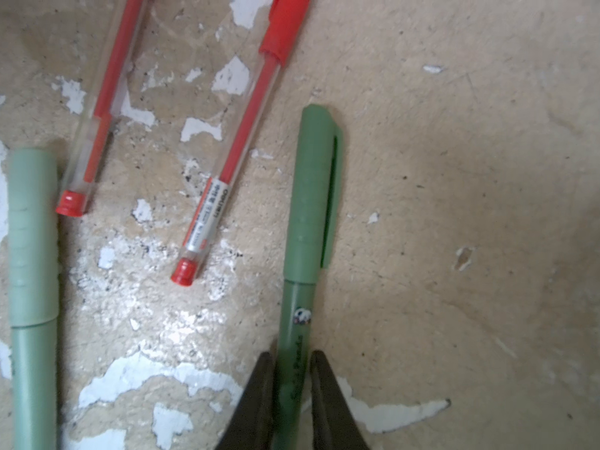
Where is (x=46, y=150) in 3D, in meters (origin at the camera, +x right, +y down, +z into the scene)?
(-0.098, -0.027, 0.093)

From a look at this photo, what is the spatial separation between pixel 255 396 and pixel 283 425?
0.083 ft

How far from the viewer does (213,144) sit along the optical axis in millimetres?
96

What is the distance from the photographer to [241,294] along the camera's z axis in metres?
0.096

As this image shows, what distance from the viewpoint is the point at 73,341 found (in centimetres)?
9.3

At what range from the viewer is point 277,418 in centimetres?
8.8

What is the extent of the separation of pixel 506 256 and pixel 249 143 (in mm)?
106

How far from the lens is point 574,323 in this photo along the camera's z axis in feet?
0.336

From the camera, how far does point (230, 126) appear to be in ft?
0.316

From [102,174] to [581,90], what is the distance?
188 mm

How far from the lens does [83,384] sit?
9.3 centimetres

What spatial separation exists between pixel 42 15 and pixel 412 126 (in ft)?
0.488

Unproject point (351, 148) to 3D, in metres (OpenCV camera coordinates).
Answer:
(0.019, -0.028, 0.098)

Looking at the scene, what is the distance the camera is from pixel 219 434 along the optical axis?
9.6cm

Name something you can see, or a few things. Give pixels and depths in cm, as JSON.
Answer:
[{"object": "table", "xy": [476, 195], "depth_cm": 10.1}, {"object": "cap", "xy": [314, 186], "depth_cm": 8.8}, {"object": "green pen", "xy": [298, 308], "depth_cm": 8.7}]
